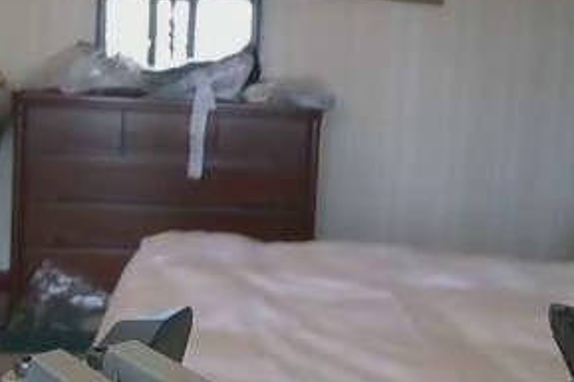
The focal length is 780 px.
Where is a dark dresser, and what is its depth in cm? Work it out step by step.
Pixel: (100, 162)
Opposite edges: (15, 197), (315, 206)
Size in the image = sqrt((315 - 15)^2 + (206 - 197)^2) = 300 px
Actual size ≈ 115.0 cm
Distance = focal length * actual size / size in the image = 780 * 115.0 / 300 = 299.0 cm
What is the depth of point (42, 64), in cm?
311.1
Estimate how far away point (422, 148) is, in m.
3.716
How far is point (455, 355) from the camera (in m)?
1.010
